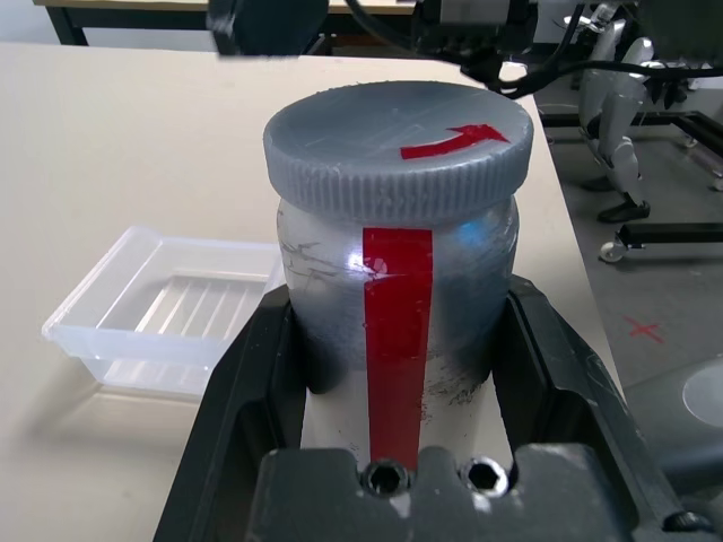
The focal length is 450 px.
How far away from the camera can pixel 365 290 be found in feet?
0.30

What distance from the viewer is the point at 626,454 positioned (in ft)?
0.24

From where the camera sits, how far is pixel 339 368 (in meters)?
0.11

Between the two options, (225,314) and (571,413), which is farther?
(225,314)

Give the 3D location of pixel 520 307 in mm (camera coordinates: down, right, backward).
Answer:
(8, 38, -108)

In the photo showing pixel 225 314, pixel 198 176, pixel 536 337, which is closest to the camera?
pixel 536 337

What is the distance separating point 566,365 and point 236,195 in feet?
1.06

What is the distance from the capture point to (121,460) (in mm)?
193

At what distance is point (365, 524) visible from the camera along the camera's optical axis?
63 mm

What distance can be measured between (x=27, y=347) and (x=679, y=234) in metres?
1.64

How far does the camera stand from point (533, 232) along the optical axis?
35.5cm

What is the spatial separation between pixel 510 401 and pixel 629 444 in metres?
0.03

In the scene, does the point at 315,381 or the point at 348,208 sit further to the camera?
the point at 315,381

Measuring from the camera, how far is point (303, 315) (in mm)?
107

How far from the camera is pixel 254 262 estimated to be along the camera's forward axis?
285 mm

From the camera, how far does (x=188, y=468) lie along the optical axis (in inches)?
3.01

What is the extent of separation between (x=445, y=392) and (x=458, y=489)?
41 mm

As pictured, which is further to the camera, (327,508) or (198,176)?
(198,176)

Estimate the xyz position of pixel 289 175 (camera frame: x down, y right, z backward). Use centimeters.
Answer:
(-1.8, -1.4, -8.4)

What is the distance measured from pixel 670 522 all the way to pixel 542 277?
10.31 inches

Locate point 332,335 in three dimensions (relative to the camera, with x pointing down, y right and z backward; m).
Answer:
(0.014, -0.007, -0.102)

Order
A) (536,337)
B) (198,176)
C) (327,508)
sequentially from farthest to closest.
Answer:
1. (198,176)
2. (536,337)
3. (327,508)
